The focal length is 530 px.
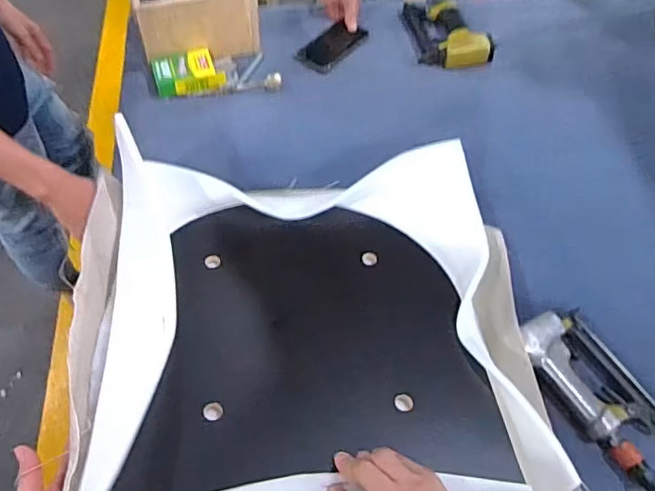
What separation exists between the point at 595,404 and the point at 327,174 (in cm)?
52.4

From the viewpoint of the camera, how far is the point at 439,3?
1138 mm

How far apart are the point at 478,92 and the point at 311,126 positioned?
33.0 cm

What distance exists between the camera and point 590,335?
771 millimetres

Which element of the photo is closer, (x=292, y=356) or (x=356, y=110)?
(x=292, y=356)

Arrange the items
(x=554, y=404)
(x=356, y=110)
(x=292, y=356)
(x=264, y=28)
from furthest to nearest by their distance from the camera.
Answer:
(x=264, y=28) → (x=356, y=110) → (x=554, y=404) → (x=292, y=356)

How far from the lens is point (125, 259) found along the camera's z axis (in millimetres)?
698

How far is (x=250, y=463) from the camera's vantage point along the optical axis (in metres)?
0.56

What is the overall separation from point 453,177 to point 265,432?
1.632 ft

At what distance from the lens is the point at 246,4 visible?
39.85 inches

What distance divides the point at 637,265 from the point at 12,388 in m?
1.56

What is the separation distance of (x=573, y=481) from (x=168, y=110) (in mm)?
847

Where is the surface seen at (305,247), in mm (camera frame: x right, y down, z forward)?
(-34, 4, 772)

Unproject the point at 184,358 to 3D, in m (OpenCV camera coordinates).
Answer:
(-0.170, 0.135, 0.616)

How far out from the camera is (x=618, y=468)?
0.69 metres

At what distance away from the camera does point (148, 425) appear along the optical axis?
0.54 m

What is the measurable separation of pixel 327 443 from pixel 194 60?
75.7cm

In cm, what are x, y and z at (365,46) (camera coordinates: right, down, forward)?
(7.2, -39.6, 110.7)

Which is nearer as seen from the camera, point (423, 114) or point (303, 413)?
point (303, 413)

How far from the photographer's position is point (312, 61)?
1.08 m

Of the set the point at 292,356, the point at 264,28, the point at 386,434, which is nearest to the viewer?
the point at 386,434

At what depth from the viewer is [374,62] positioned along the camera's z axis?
1079 mm

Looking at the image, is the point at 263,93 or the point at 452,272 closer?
the point at 452,272
